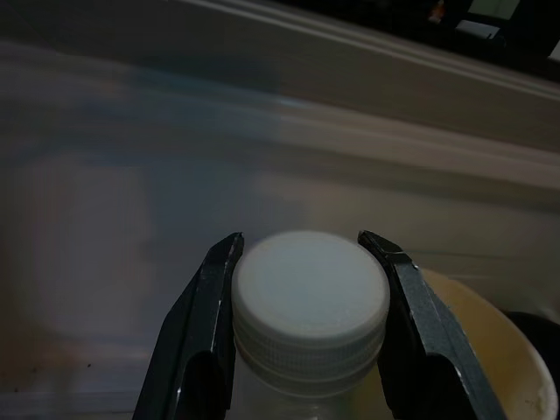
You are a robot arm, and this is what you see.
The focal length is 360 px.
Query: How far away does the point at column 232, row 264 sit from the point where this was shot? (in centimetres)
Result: Its depth is about 8.5cm.
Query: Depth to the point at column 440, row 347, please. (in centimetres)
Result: I'd estimate 6.4cm.
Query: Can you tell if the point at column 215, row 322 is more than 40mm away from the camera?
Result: yes
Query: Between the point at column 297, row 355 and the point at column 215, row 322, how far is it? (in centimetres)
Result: Looks like 1.7cm.
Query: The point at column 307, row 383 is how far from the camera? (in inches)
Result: Depth: 2.8in.
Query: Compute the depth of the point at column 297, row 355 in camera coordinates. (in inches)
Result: The depth is 2.7in.
